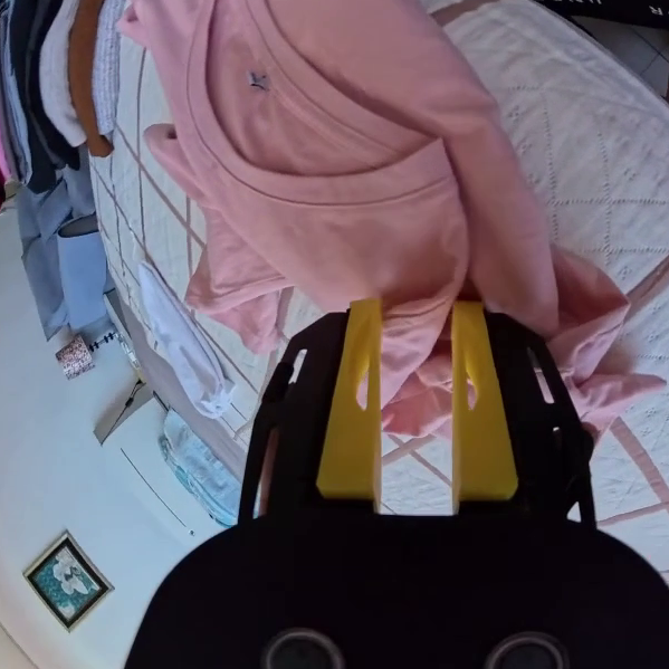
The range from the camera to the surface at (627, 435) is seventeen centimetres.
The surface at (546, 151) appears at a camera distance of fourteen centimetres.
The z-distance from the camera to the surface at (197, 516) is two hundred fourteen centimetres.
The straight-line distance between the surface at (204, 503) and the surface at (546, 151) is two hundred fifty-two centimetres.
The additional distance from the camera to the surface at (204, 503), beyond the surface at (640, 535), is one hundred eighty-one centimetres.
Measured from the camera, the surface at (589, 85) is eleven centimetres away.
